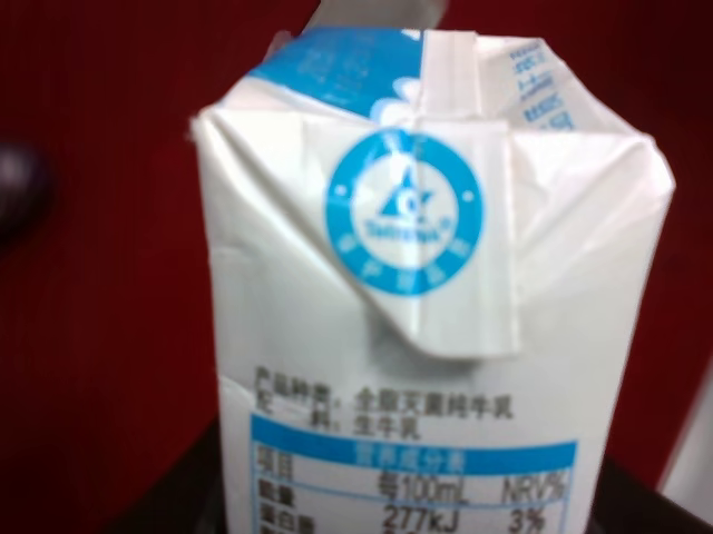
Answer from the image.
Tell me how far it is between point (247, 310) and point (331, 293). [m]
0.009 m
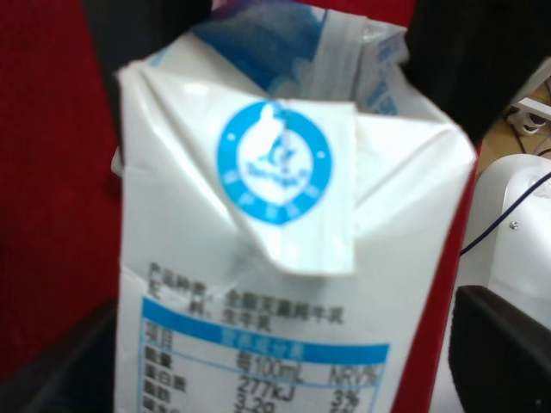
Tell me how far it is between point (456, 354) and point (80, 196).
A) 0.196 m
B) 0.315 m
B
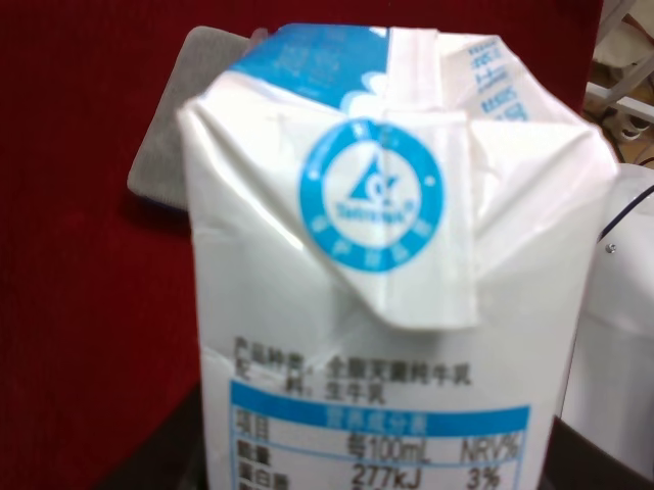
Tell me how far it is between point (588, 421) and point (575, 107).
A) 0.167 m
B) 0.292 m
B
